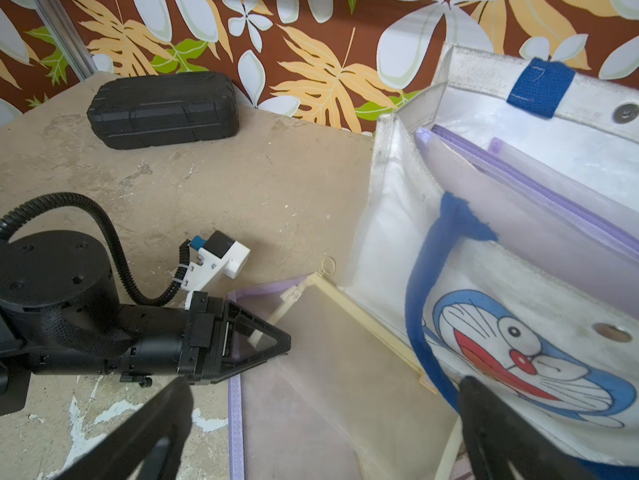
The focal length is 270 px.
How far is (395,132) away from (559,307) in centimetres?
12.2

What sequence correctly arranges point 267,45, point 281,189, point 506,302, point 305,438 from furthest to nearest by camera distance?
point 267,45 → point 281,189 → point 305,438 → point 506,302

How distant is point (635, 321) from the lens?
0.111 m

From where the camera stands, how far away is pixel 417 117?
19.5 centimetres

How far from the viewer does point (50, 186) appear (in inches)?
18.05

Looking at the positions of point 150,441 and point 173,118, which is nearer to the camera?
point 150,441

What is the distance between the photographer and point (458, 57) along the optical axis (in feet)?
0.764

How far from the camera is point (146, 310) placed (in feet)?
0.785

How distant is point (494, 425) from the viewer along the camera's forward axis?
7.5cm

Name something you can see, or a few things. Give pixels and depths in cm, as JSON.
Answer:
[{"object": "canvas bag", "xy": [390, 232], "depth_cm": 22.2}, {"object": "worktop", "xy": [232, 186], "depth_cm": 46.6}, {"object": "pencil pouch", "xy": [348, 333], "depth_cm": 32.6}]

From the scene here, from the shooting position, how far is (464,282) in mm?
169

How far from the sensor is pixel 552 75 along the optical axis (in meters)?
0.219

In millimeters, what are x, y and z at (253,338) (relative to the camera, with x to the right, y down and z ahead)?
(-74, 103, 302)

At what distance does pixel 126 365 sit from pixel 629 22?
66.8cm

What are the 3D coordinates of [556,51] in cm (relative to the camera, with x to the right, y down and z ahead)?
(34.3, -25.3, 38.0)

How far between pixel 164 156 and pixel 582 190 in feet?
1.973

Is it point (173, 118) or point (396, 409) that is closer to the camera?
point (396, 409)

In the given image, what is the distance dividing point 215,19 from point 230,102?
15.7cm
